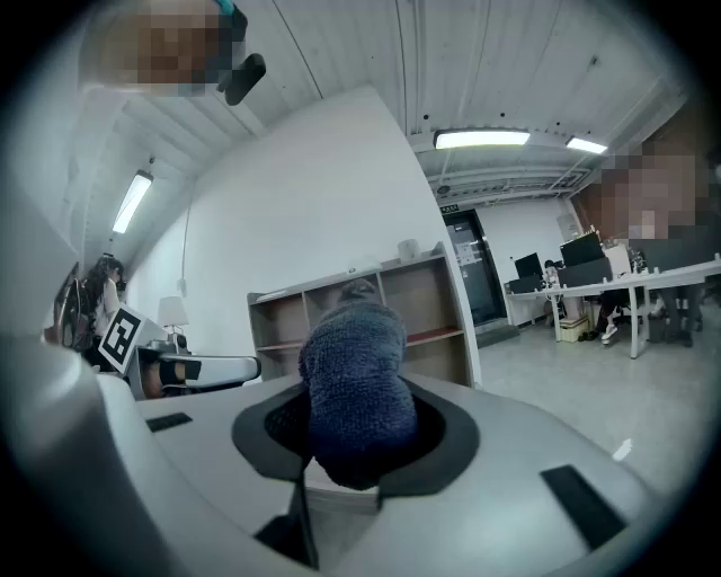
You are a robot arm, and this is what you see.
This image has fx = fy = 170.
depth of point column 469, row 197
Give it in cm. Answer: Looks like 282.4 centimeters.
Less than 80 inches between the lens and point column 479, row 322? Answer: No.
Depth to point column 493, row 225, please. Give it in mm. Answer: I'd estimate 2922 millimeters.
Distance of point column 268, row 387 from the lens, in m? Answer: Roughly 0.074 meters.
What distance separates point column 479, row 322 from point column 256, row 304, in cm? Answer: 360.8 centimeters
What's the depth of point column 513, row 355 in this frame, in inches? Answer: I'd say 70.6 inches.
